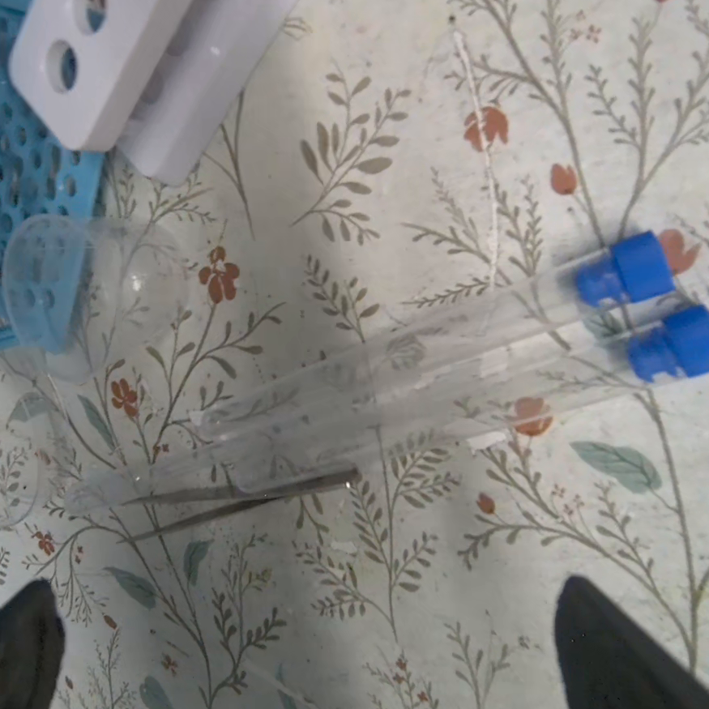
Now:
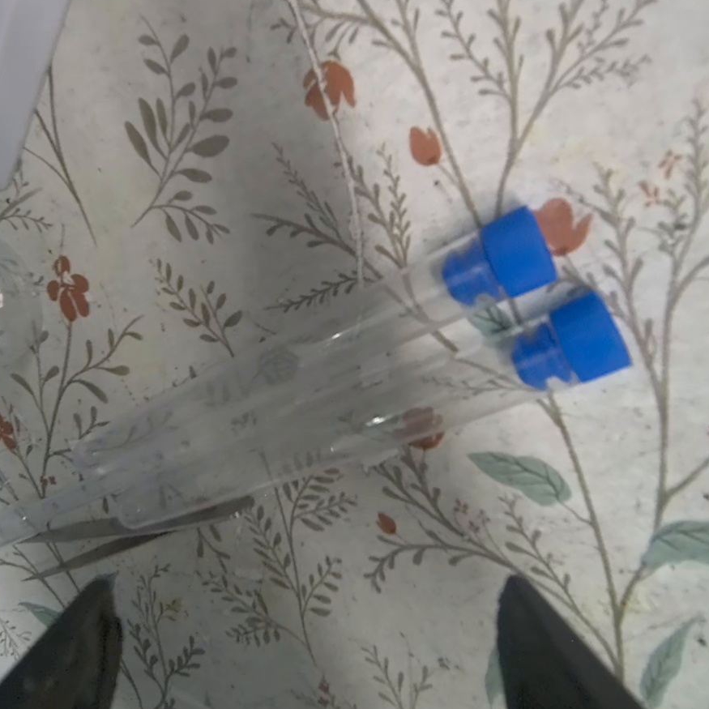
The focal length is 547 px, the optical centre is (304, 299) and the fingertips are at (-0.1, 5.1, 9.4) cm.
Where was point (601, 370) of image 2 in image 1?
[703, 371]
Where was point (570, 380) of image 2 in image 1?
[677, 376]
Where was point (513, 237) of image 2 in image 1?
[640, 253]
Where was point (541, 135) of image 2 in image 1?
[663, 178]
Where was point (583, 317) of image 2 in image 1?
[693, 323]
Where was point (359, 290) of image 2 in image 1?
[489, 293]
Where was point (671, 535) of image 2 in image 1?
out of view
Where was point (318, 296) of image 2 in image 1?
[451, 295]
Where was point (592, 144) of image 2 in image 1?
[705, 188]
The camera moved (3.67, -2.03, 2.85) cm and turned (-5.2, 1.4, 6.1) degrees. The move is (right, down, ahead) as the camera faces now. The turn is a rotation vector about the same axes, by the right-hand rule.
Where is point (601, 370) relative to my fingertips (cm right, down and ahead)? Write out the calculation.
In image 1: (703, 371)
Lens distortion: small
Without the rotation = (703, 371) rotated by (5.2, -1.4, -6.1) degrees = (684, 279)
Shift in y = 279 - 370 = -91 px
Pixels from centre = 279 - 299 = -20 px
Depth = (focal length * move down - pixels from centre * move ahead) / shift = (547 * (-2.03) - (-20) * 2.85) / (-91) = (-1110.41 - (-57)) / (-91) = -1053.41 / (-91) = 11.6 cm
Right of the camera = (x - centre x) * depth / focal length = (601 - 304) * 11.6 / 547 = 6.3 cm
Down from the camera = (y - centre y) * depth / focal length = (370 - 299) * 11.6 / 547 = 1.5 cm
Offset = (right, down, depth) - fingertips = (6.3, 1.5, 11.6) - (-0.1, 5.1, 9.4) = (6.4, -3.6, 2.2) cm
If I closed now, would that point be between the fingertips? no
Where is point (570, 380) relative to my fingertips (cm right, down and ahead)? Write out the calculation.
In image 1: (677, 376)
Lens distortion: small
Without the rotation = (677, 376) rotated by (5.2, -1.4, -6.1) degrees = (659, 287)
Shift in y = 287 - 380 = -93 px
Pixels from centre = 287 - 299 = -12 px
Depth = (focal length * move down - pixels from centre * move ahead) / shift = (547 * (-2.03) - (-12) * 2.85) / (-93) = (-1110.41 - (-34.2)) / (-93) = -1076.21 / (-93) = 11.6 cm
Right of the camera = (x - centre x) * depth / focal length = (570 - 304) * 11.6 / 547 = 5.6 cm
Down from the camera = (y - centre y) * depth / focal length = (380 - 299) * 11.6 / 547 = 1.7 cm
Offset = (right, down, depth) - fingertips = (5.6, 1.7, 11.6) - (-0.1, 5.1, 9.4) = (5.7, -3.4, 2.2) cm
If I closed now, would that point be between the fingertips? no
